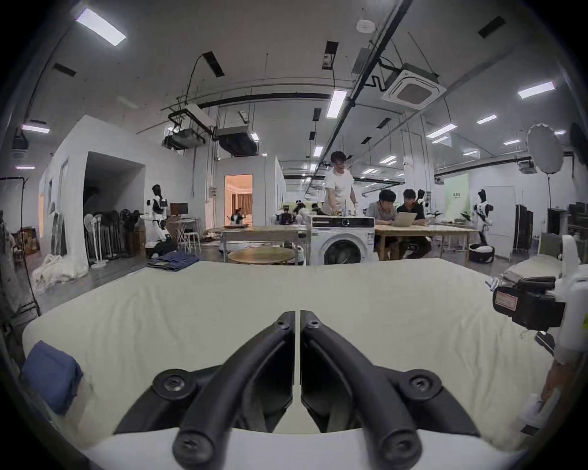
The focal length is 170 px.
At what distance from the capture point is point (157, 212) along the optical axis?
284.0cm

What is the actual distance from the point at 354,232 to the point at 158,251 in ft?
11.275

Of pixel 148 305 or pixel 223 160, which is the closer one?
pixel 148 305

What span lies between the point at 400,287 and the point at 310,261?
0.921 m

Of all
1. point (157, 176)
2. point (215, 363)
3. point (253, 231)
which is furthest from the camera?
point (157, 176)

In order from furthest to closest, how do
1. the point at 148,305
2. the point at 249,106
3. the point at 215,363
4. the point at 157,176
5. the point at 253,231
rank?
the point at 249,106 > the point at 157,176 > the point at 253,231 > the point at 148,305 > the point at 215,363

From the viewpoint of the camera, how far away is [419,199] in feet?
11.925

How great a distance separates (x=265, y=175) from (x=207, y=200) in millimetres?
2297

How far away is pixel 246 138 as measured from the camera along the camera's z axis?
15.587 feet

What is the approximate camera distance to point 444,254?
3.124m

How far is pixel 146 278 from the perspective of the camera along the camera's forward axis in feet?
1.992

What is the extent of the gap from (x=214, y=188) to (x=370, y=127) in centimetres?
747.7

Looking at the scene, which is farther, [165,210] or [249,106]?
[249,106]

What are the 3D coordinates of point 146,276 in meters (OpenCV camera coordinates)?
(-0.718, 0.199, 0.636)

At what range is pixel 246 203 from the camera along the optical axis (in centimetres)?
648.2

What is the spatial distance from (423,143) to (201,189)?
8.582 meters

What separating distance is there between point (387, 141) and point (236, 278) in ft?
28.035

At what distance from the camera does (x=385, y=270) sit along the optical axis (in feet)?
2.822

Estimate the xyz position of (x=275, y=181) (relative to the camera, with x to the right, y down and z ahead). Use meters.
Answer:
(-0.707, -2.069, 6.429)

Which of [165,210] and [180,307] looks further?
[165,210]

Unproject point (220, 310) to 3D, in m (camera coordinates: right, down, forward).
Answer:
(-0.225, 0.230, 0.475)

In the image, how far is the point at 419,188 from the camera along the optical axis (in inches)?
207.32

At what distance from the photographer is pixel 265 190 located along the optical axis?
6200mm
